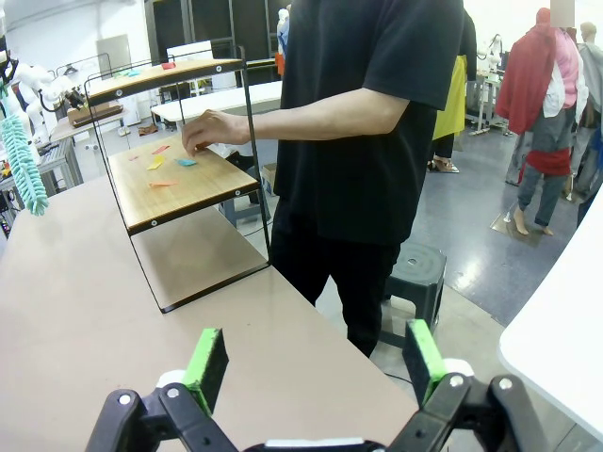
Q: Give me the range from the camera to the spot at pixel (421,229). [m] Digits only.
A: 2.18
Q: Which is further off, the spot at pixel (68,362) or the spot at pixel (492,214)?
A: spot at pixel (492,214)
Q: Say whether the spot at pixel (479,144) is located less than 2m from the camera that shot this.
A: no
